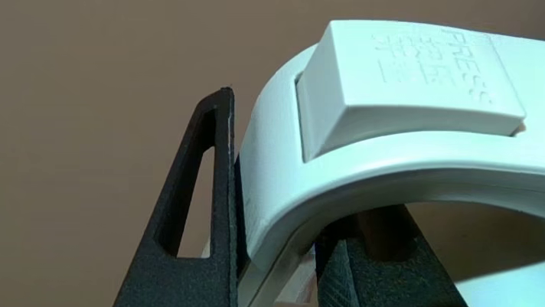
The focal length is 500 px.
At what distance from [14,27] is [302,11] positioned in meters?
0.209

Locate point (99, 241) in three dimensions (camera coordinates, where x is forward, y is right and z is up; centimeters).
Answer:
(41.7, -14.7, -7.5)

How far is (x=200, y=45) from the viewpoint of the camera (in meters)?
0.367

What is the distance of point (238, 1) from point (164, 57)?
68 mm

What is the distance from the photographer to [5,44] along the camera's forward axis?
306 mm

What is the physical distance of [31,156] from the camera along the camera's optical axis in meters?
0.353

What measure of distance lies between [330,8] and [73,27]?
19.8cm

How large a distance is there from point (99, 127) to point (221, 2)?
13.0 cm

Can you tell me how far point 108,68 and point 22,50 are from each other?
0.058 meters

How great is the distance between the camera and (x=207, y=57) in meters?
0.374

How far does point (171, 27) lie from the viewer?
1.149 ft

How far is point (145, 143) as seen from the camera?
388mm

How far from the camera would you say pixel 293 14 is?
38.7 centimetres

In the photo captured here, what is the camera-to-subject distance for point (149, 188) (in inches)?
16.21

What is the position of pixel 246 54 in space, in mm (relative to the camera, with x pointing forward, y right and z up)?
(388, -20, 77)

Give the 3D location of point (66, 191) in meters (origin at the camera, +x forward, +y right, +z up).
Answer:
(0.380, -0.161, -0.030)

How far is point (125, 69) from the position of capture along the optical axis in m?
0.351

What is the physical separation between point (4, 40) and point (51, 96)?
0.049m
